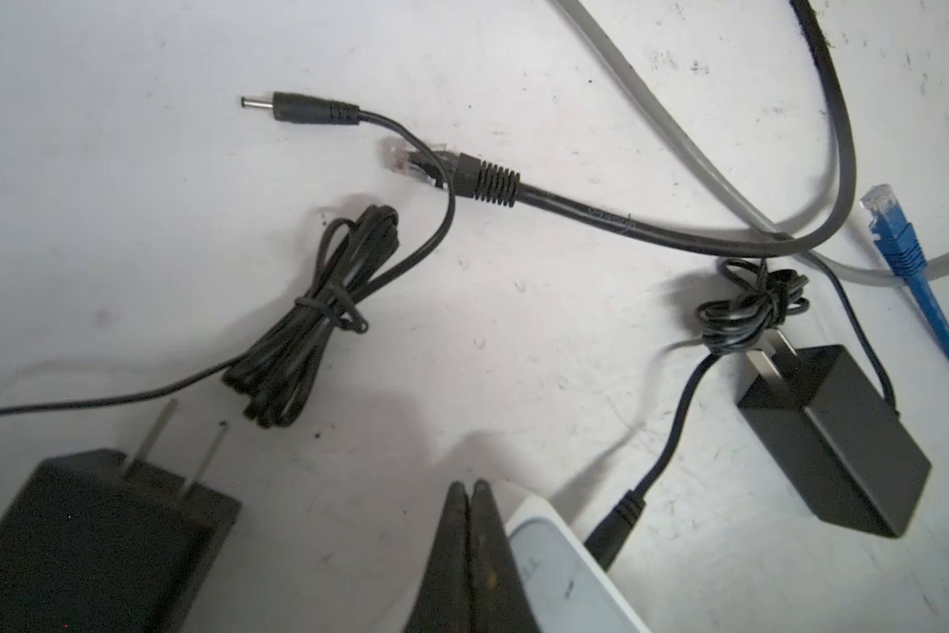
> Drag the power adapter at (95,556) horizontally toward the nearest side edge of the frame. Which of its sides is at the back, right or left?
Right.
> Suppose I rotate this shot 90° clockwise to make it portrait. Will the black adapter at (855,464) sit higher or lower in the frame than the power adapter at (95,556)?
Lower.
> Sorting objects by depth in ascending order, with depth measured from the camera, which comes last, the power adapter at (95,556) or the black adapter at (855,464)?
The black adapter.
